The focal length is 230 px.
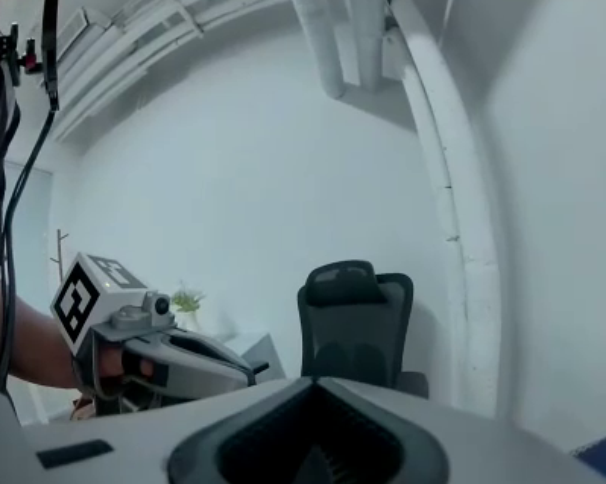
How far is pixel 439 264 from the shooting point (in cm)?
96.2

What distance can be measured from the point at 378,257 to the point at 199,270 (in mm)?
1036

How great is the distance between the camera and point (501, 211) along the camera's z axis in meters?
0.625

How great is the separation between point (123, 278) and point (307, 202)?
1.040 m

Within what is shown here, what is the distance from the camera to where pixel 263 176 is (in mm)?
1271

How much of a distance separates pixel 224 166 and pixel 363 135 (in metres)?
0.828

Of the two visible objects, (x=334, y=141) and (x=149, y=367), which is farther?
(x=334, y=141)

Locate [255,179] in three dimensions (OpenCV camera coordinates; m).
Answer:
(-0.265, -0.354, 1.282)

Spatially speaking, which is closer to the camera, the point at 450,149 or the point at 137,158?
the point at 450,149

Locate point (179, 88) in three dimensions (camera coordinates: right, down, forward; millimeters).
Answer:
(-998, -1272, 1610)

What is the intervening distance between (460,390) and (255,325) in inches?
39.35

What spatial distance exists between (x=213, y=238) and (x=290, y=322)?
2.195 ft

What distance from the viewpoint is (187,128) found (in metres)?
1.510

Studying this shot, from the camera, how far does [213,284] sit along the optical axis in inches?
50.92

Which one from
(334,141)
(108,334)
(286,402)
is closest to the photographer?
(286,402)

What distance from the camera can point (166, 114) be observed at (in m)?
1.615

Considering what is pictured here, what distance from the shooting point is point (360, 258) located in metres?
1.072

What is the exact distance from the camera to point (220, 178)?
4.453 ft

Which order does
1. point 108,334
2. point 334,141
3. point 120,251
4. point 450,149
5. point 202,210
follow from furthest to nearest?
point 120,251 → point 202,210 → point 334,141 → point 450,149 → point 108,334

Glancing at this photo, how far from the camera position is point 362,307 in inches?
34.63

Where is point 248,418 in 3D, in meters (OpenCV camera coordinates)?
(-0.017, 0.053, 0.057)

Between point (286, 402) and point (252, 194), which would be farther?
point (252, 194)

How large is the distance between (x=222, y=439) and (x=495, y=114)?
93.8 centimetres
